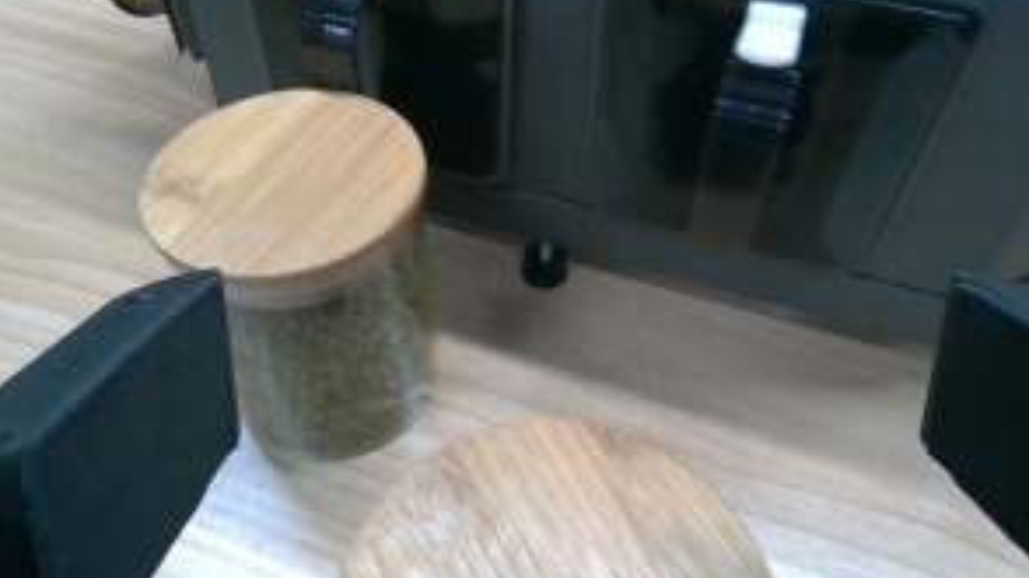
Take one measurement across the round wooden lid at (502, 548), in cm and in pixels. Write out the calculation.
True span ≈ 6.4 cm
Opposite edges: (351, 548), (757, 548)
Apparent span = 757 - 351 = 406 px
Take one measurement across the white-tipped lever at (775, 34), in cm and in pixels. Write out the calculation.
True span ≈ 1.3 cm
Opposite edges: (742, 28), (804, 40)
Apparent span = √((804 - 742)² + (40 - 28)²) = 63 px
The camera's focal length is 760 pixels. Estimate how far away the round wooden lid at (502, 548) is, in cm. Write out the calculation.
Depth = focal length · true span / apparent span = 760 · 6.4 / 406 = 12.0 cm
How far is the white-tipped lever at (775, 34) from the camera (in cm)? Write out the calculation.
Depth = focal length · true span / apparent span = 760 · 1.3 / 63 = 15.7 cm
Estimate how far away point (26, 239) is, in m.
0.285
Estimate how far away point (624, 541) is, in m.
0.120
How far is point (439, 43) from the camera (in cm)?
21.3
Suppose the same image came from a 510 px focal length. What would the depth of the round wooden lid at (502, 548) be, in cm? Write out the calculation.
Depth = focal length · true span / apparent span = 510 · 6.4 / 406 = 8.0 cm
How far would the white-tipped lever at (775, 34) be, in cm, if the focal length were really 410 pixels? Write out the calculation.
Depth = focal length · true span / apparent span = 410 · 1.3 / 63 = 8.5 cm
